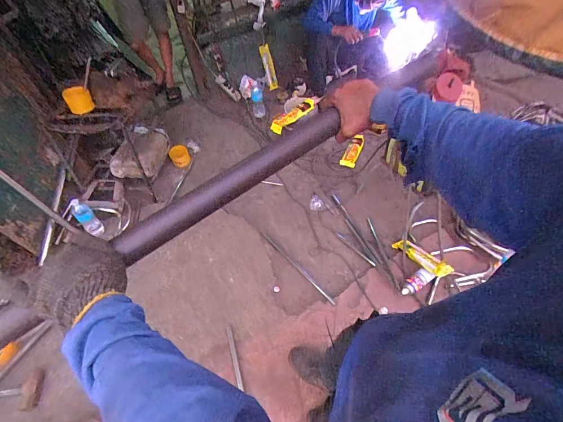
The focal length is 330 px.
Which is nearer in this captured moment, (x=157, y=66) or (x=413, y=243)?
(x=413, y=243)

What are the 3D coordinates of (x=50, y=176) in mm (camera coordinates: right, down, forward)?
(-1154, -171, 1637)

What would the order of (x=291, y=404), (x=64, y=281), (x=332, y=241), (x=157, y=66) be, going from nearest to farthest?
(x=64, y=281), (x=291, y=404), (x=332, y=241), (x=157, y=66)

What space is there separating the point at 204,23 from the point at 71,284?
218.9 cm

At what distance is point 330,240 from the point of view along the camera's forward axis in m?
1.681

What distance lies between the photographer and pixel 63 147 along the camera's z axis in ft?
5.622

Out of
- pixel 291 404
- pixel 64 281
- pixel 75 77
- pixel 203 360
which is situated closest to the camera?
pixel 64 281

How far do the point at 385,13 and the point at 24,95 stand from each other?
2.340 meters

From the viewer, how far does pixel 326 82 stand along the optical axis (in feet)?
8.442

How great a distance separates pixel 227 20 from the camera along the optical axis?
2154 millimetres

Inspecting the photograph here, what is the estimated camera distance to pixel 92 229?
5.517 feet

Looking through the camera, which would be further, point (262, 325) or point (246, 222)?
point (246, 222)

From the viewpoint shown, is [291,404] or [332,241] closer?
[291,404]

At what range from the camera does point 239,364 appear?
1.284 metres

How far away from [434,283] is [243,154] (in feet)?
4.760

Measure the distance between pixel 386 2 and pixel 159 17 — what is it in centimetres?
156.9

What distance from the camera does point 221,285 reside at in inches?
59.75

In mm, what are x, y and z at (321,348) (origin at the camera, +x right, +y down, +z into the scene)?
(160, 548, 1300)

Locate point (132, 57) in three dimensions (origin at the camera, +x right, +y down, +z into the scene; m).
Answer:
(-1.105, -1.143, 2.435)

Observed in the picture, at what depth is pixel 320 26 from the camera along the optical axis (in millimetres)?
2256

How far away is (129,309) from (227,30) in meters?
2.270

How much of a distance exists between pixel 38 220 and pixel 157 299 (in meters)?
0.745

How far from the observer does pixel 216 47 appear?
87.53 inches
